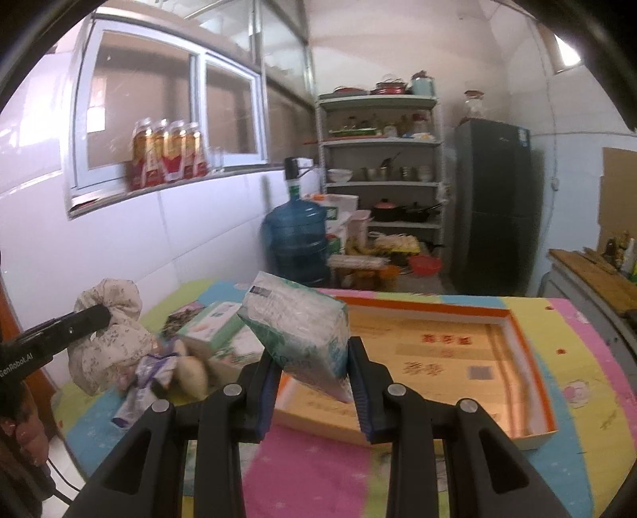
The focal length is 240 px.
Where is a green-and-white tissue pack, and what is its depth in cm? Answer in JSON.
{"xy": [299, 324], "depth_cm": 9.3}
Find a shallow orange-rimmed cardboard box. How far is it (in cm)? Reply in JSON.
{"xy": [450, 353], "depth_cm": 28.1}
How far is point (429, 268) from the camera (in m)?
1.15
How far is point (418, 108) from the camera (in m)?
1.67
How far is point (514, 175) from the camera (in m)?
1.26
